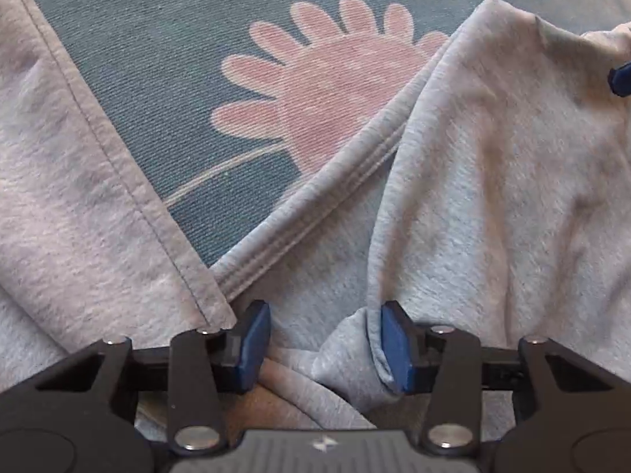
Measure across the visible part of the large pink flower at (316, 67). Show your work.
Real span ≈ 6.6 cm
Edge pixels: (273, 24), (369, 119)
Span in pixels = sqrt((369 - 273)^2 + (119 - 24)^2) = 135 px
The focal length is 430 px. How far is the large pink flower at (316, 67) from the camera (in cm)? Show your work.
Depth = focal length * real span / span in pixels = 430 * 6.6 / 135 = 21.0 cm
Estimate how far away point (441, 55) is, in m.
0.222
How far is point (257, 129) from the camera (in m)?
0.180
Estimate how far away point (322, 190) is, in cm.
17.6
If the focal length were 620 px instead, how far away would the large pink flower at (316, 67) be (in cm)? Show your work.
Depth = focal length * real span / span in pixels = 620 * 6.6 / 135 = 30.3 cm
